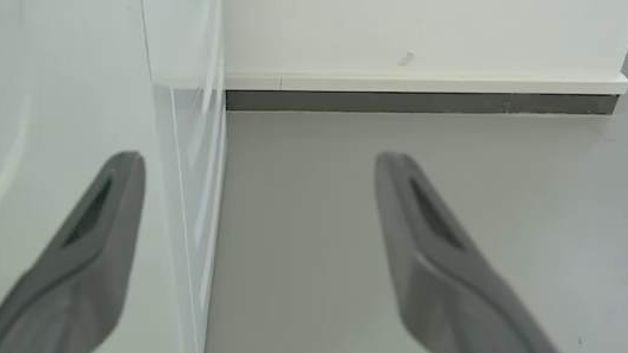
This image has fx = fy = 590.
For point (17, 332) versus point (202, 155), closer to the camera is point (17, 332).
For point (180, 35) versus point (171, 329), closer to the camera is point (180, 35).
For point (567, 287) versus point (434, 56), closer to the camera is point (567, 287).
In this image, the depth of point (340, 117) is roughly 1.075 m.
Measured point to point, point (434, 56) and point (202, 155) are 0.557 m apart.
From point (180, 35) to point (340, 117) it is 0.672 m.
